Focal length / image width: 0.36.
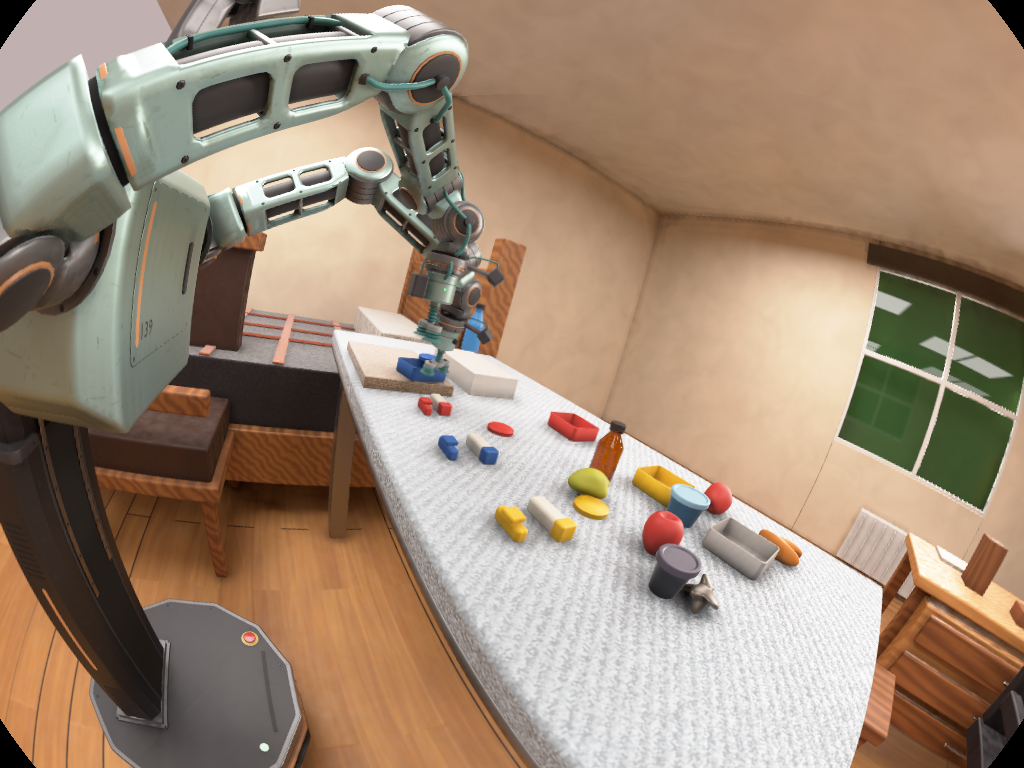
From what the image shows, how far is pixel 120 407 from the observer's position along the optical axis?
0.195 metres

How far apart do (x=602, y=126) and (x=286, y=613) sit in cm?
376.2

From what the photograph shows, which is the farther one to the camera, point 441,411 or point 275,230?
point 275,230

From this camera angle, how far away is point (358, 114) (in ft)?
7.450

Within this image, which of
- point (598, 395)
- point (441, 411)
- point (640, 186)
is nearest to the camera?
point (441, 411)

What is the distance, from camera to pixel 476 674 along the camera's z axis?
252mm

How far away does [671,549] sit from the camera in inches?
14.47

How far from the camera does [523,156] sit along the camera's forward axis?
3.129 m

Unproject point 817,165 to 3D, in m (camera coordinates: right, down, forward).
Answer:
(2.242, -1.604, 1.700)

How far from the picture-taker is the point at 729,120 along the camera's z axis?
1.783 meters

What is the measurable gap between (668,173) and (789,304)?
1.777m

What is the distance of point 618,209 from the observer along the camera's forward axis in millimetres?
3916

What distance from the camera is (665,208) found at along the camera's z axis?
401.1 cm

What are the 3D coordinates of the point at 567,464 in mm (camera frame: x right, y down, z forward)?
(104, 151, 674)

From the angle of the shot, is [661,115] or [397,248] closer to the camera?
[661,115]

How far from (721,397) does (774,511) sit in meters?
1.329

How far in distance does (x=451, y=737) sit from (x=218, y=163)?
3.612 meters

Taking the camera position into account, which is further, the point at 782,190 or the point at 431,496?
the point at 782,190

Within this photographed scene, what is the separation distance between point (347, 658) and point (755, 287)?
14.139 ft

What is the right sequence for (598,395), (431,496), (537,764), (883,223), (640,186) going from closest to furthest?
(537,764)
(431,496)
(883,223)
(640,186)
(598,395)

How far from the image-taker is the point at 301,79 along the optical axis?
0.163m

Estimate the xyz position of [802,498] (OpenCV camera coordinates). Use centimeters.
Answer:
(271.6, 107.0, 258.3)

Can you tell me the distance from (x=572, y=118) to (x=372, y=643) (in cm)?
368.5
